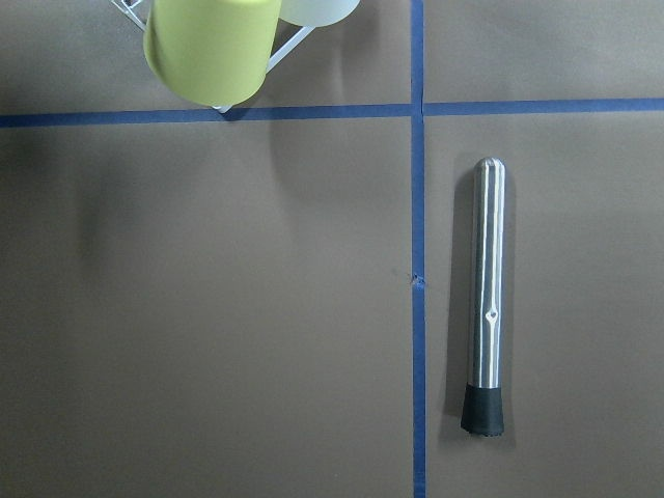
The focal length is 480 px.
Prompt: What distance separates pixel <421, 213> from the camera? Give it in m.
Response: 0.380 metres

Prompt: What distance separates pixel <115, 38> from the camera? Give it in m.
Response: 0.384 metres

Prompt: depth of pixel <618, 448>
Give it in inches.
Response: 15.0 inches

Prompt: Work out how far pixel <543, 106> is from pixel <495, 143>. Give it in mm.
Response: 46 millimetres

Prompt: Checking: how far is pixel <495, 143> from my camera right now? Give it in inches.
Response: 14.8 inches

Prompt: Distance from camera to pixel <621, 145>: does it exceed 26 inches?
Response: no

